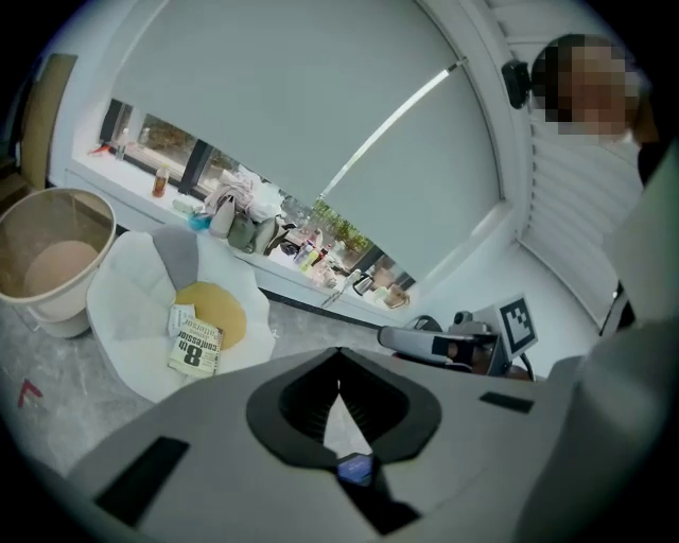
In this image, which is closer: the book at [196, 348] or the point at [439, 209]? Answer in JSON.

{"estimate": "book at [196, 348]"}

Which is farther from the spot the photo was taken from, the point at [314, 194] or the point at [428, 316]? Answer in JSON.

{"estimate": "point at [428, 316]"}

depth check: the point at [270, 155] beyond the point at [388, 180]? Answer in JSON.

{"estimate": false}

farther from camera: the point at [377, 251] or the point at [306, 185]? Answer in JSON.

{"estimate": "point at [377, 251]"}

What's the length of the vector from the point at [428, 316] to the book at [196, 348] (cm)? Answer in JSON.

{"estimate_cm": 281.6}

